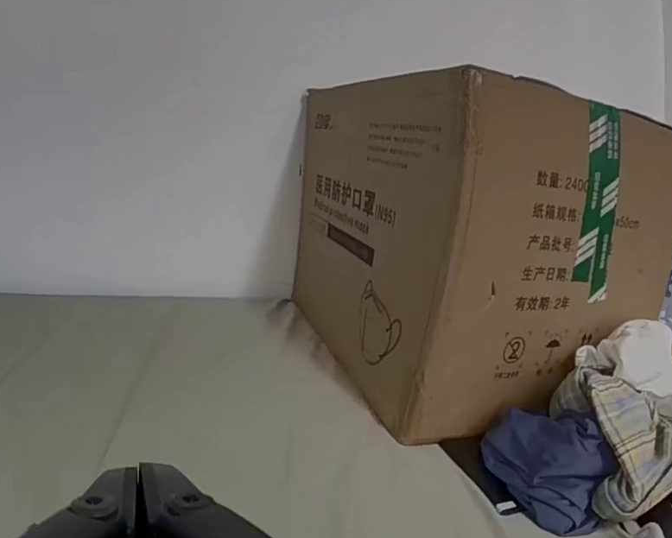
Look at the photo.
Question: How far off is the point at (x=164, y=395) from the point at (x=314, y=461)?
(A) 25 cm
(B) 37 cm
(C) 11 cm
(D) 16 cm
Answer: (A)

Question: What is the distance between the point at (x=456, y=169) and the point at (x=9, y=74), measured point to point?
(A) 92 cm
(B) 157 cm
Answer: (A)

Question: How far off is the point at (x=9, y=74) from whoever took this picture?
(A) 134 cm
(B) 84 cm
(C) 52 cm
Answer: (B)

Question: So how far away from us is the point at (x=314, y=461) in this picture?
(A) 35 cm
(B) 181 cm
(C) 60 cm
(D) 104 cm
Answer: (C)

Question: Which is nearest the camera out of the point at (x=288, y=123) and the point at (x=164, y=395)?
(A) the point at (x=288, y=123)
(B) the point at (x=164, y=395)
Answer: (B)

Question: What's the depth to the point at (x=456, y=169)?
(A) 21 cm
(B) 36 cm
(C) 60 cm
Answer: (C)

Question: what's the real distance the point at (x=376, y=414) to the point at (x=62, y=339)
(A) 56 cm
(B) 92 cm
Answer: (A)

